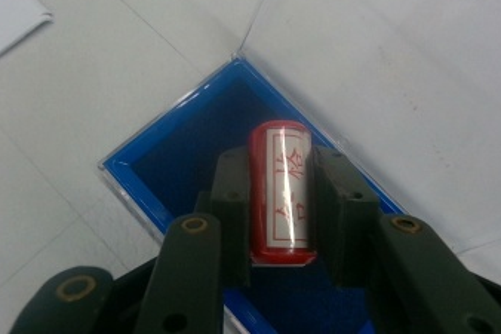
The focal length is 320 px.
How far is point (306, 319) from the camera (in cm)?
13.1
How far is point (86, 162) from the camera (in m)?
0.16
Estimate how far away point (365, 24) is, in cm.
19.1
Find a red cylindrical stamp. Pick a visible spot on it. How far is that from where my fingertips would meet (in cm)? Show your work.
Where the fingertips would meet: pixel (276, 174), depth ≈ 11.2 cm
Red cylindrical stamp: pixel (280, 175), depth ≈ 9.2 cm
Ahead = object depth - fingertip depth = 9.2 - 11.2 = -2.0 cm
Right of the fingertips ≈ 0.0 cm
Down from the fingertips ≈ -0.1 cm
Total distance = √(ahead² + right² + down²) = √((-2.0)² + 0.0² + (-0.1)²) = 2.0 cm
